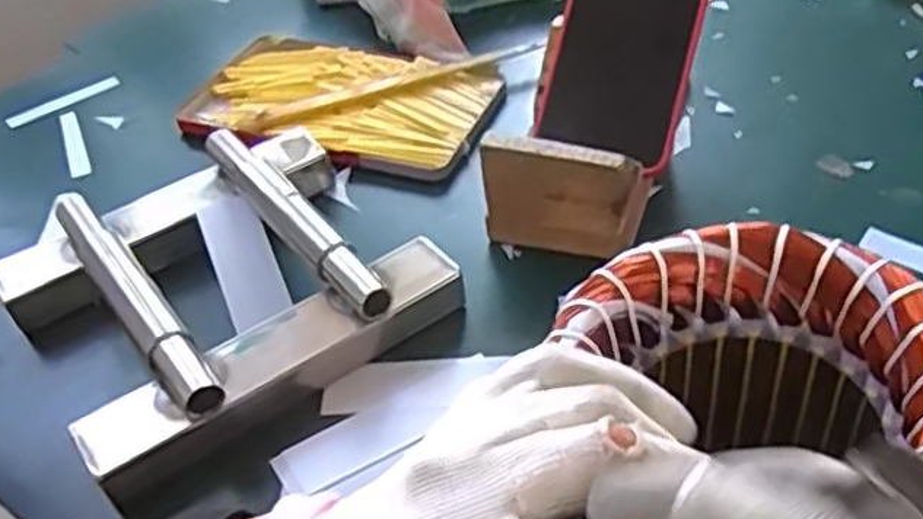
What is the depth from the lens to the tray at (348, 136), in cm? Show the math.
Edge pixels: (206, 84), (483, 130)
Physical span parallel to the image plane ≈ 19.1 cm
Span in the image = √((483 - 206)² + (130 - 84)²) = 281 px
Focal length ≈ 900 px
Distance from the camera = focal length · physical span / span in the image = 900 · 19.1 / 281 = 61.2 cm
